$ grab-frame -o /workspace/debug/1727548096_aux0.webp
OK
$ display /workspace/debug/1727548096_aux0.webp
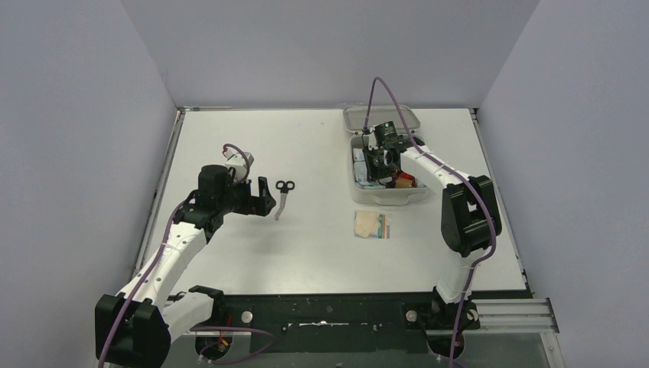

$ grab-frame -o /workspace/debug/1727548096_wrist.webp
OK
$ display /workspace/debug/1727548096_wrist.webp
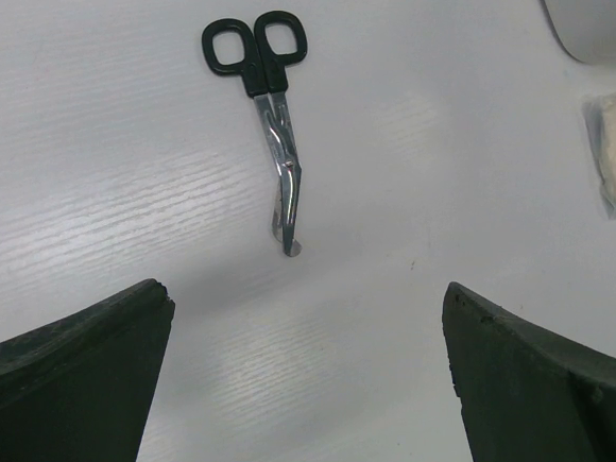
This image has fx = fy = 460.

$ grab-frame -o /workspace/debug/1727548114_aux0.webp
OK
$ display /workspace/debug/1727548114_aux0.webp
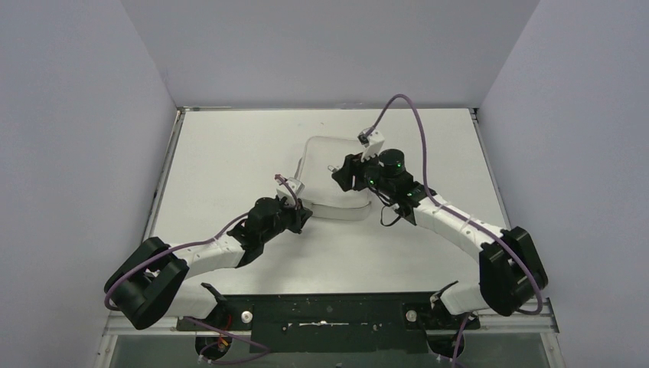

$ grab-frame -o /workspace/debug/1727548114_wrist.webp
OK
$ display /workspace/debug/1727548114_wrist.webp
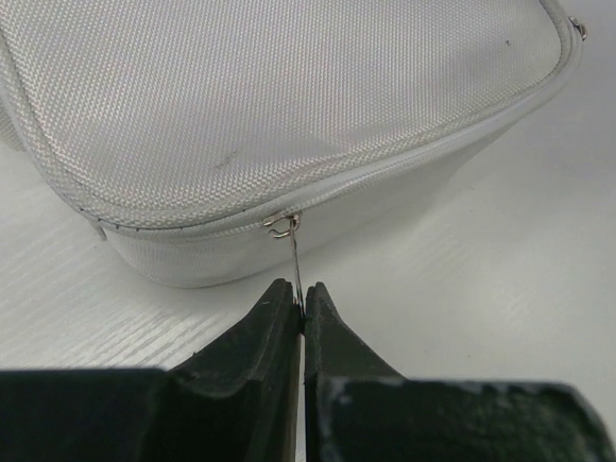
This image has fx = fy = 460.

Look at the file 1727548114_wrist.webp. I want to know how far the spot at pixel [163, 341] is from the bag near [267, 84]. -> The Euclidean distance from the spot at pixel [163, 341] to the bag near [267, 84] measures 12.6 cm.
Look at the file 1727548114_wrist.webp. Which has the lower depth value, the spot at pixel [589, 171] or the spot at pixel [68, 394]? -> When the spot at pixel [589, 171] and the spot at pixel [68, 394] are compared by distance to the camera, the closer is the spot at pixel [68, 394].
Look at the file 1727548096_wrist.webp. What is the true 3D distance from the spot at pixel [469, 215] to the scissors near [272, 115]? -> Taking depth into account, the spot at pixel [469, 215] and the scissors near [272, 115] are 14.8 cm apart.
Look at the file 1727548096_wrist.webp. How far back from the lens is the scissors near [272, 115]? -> From where the picture was taken, the scissors near [272, 115] is about 27.7 cm away.
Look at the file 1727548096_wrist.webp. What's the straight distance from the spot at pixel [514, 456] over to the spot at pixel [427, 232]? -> Measured in 3D, the distance from the spot at pixel [514, 456] to the spot at pixel [427, 232] is 22.1 cm.
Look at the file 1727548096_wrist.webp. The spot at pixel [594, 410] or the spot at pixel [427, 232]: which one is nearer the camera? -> Between the spot at pixel [594, 410] and the spot at pixel [427, 232], the lens is nearest to the spot at pixel [594, 410].
